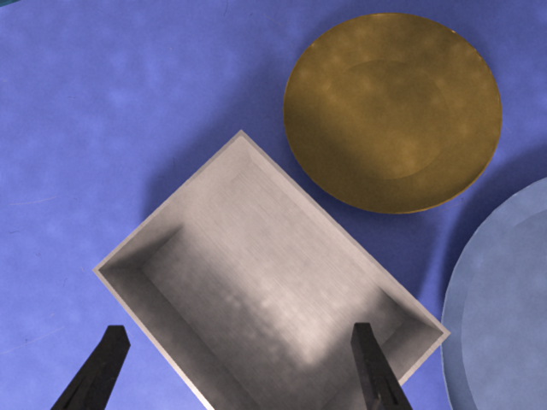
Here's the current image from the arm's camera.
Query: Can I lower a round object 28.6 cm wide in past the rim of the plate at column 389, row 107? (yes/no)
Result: No.
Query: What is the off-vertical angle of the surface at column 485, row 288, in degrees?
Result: 90 deg.
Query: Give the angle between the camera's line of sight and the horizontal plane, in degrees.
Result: 80 deg.
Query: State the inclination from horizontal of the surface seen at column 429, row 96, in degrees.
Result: 0 deg.
